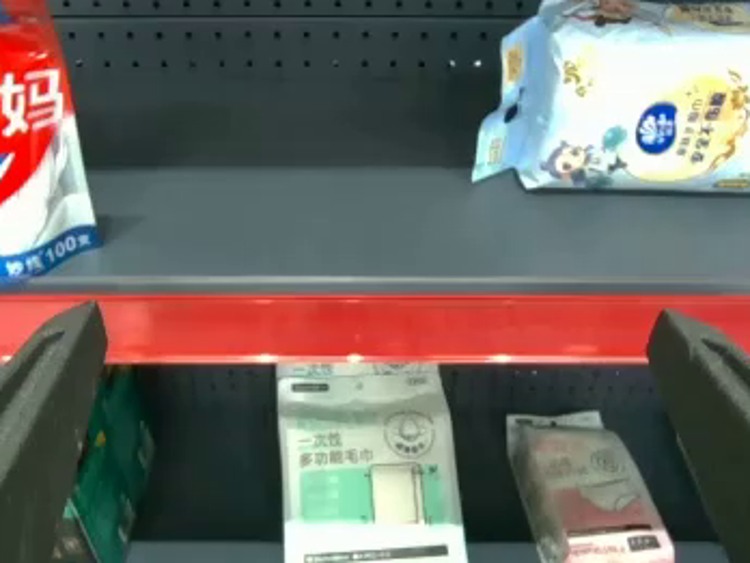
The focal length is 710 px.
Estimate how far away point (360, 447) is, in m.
0.708
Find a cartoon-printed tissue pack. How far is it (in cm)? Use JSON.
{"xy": [671, 95], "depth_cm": 41.8}
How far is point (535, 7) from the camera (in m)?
0.587
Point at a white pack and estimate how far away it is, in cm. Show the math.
Pixel: (369, 477)
Endpoints: (286, 494), (456, 485)
Span in the image = sqrt((456 - 286)**2 + (494 - 485)**2) = 170 px
True span ~ 16.7 cm
Depth = focal length * true span / span in the image = 710 * 16.7 / 170 = 69.7 cm
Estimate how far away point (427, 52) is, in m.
0.605
